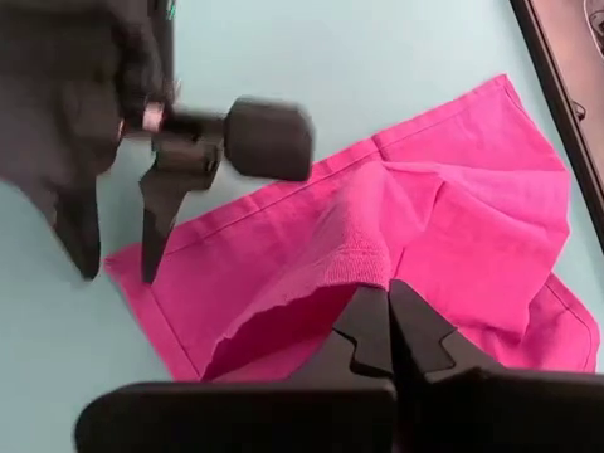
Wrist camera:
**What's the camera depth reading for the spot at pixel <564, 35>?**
202.6 cm.

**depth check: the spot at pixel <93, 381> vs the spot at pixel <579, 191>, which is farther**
The spot at pixel <579, 191>.

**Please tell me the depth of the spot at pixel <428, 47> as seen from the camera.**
43.2 cm.

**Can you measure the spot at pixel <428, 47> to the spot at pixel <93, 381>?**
42.7 cm.

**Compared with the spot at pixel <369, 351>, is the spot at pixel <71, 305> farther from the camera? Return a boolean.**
True

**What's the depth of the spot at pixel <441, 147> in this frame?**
38.8 cm.

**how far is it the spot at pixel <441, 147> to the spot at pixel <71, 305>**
32.8 cm.

